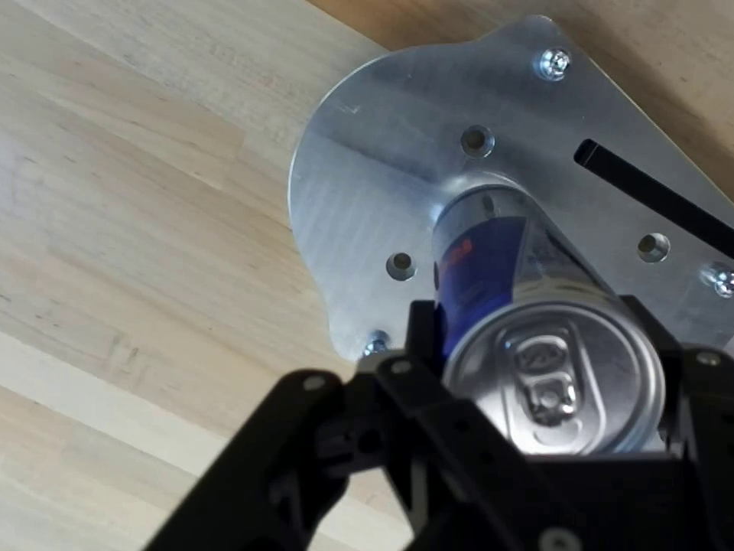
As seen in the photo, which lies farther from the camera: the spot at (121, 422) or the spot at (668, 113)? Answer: the spot at (121, 422)
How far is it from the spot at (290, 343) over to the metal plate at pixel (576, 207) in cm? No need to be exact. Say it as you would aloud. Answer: seventeen centimetres
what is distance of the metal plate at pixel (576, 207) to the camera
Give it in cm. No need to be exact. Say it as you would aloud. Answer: twenty-six centimetres
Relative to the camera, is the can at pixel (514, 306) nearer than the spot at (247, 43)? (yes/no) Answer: yes
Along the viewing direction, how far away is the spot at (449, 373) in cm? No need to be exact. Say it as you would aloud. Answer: thirteen centimetres
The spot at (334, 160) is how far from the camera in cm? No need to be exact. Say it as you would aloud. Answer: twenty-seven centimetres
